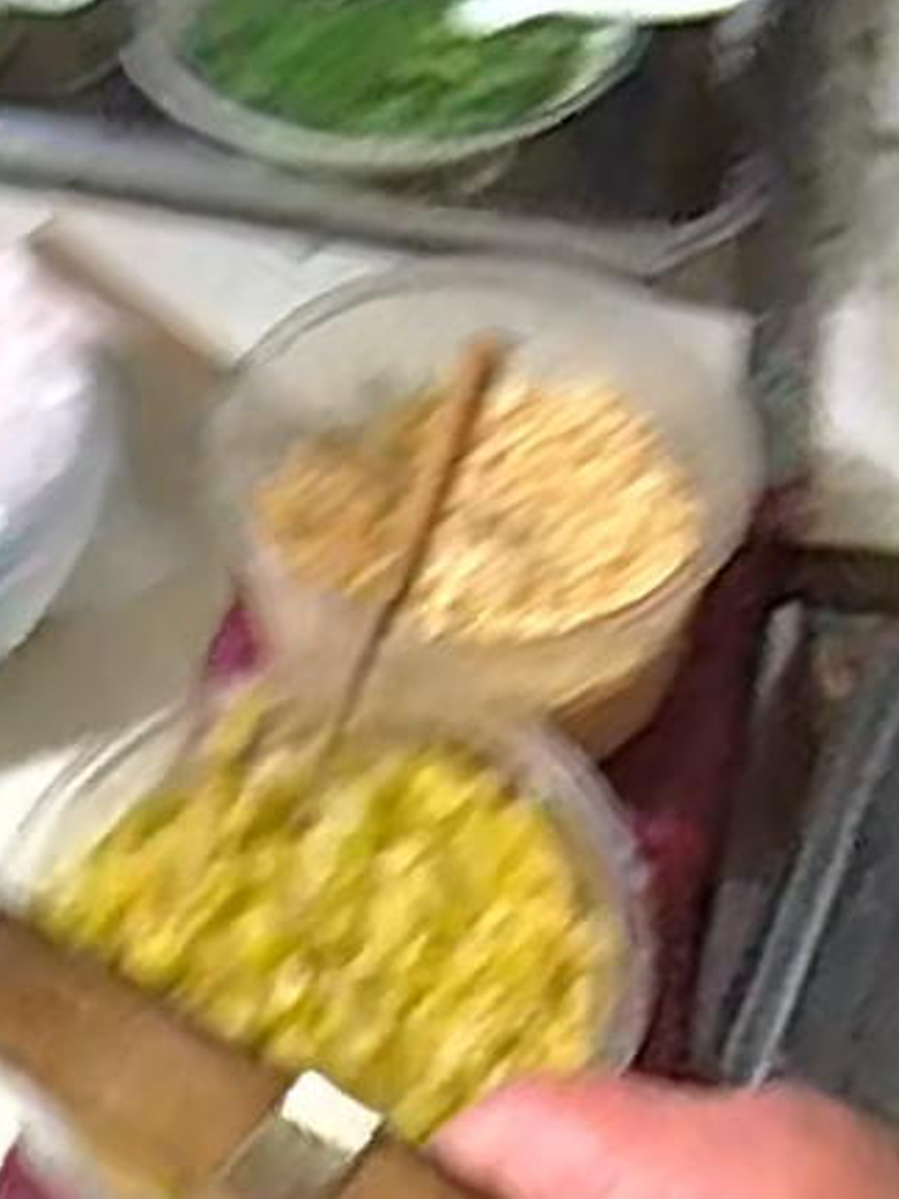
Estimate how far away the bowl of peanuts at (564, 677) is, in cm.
60.2
